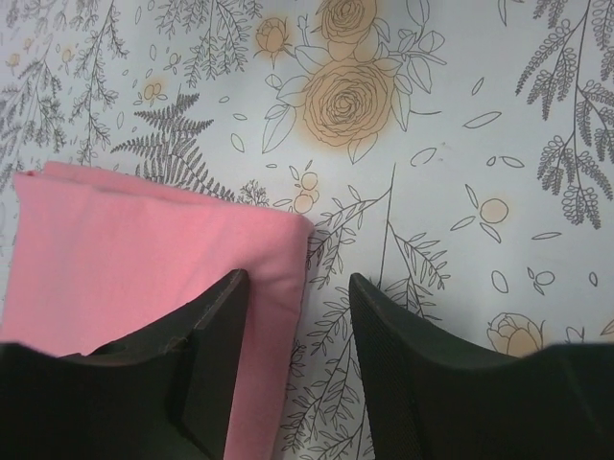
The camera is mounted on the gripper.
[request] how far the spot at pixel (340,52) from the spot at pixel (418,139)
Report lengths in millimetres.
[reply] 56 millimetres
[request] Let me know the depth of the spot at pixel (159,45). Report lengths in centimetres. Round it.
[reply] 22 centimetres
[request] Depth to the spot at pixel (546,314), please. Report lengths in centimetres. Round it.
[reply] 13 centimetres
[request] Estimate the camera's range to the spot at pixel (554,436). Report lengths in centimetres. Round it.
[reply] 4 centimetres
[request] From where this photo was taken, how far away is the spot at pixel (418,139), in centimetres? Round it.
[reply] 15 centimetres
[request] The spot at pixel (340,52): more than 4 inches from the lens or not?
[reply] yes
